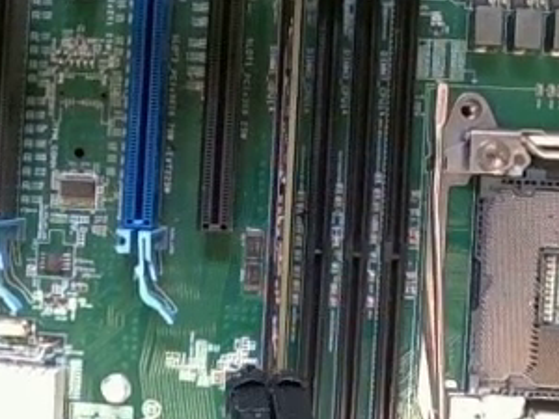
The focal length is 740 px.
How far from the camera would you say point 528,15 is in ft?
0.648

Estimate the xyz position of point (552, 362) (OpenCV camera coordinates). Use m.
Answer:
(0.072, 0.041, 0.203)

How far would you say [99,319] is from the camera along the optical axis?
0.202 meters

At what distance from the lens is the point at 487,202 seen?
7.94 inches

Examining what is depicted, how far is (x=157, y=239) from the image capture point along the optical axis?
196 millimetres

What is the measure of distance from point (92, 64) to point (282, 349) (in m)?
0.095

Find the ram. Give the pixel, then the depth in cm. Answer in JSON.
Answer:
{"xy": [289, 151], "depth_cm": 20.0}

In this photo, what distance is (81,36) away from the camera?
0.201 m

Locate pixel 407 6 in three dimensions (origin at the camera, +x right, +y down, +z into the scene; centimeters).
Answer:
(3.4, -5.4, 19.8)

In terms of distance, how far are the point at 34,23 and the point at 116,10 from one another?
0.024 metres

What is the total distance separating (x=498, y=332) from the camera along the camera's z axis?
20.3cm

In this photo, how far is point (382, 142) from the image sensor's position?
0.202m

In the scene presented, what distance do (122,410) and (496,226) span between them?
4.49 inches

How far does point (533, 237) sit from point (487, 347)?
0.105ft

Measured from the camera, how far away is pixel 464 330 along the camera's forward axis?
20.3 centimetres
